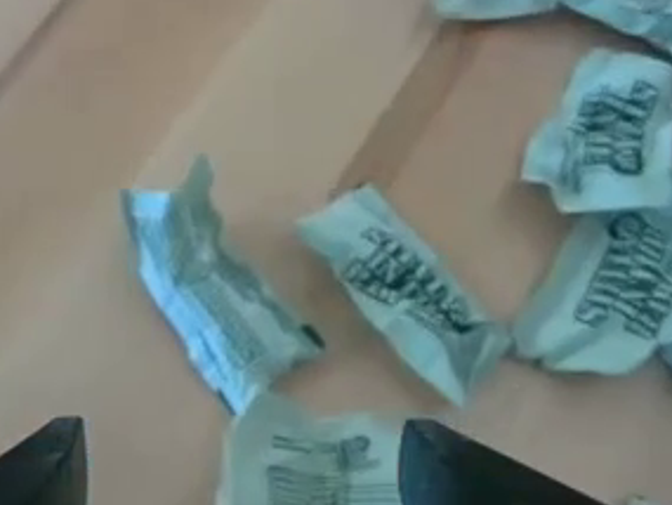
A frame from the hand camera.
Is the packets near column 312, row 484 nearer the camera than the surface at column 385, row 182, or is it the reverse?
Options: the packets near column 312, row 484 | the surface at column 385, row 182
the packets near column 312, row 484
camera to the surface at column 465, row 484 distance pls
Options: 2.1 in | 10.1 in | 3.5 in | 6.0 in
3.5 in
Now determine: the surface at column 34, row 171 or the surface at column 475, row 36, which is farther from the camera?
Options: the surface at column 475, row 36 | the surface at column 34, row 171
the surface at column 475, row 36
